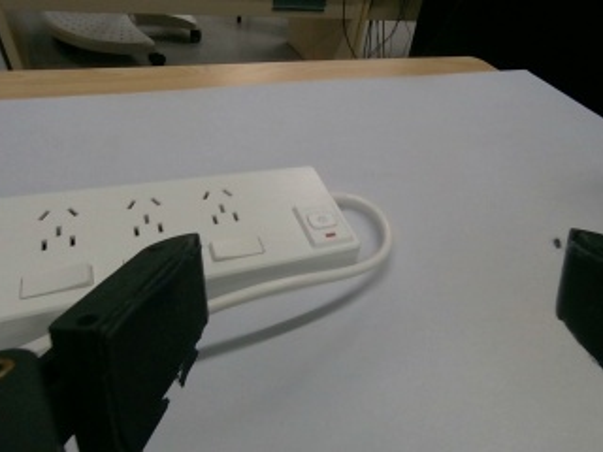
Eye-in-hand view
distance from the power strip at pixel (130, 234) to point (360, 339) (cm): 14.4
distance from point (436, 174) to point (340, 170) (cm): 9.4
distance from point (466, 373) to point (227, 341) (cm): 13.7
